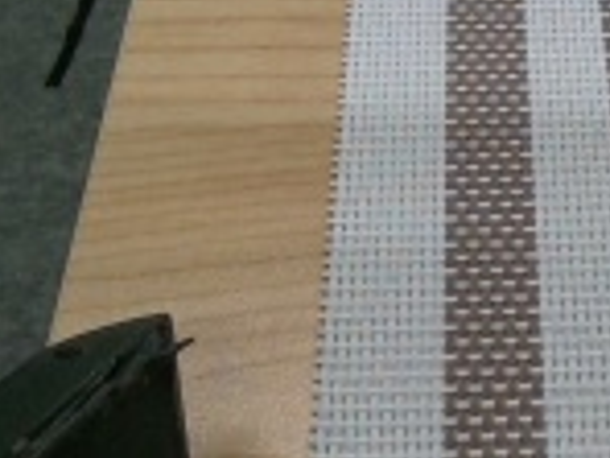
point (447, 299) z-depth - 107 millimetres
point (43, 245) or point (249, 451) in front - point (249, 451)
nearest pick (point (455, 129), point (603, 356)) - point (603, 356)
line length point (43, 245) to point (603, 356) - 917 millimetres
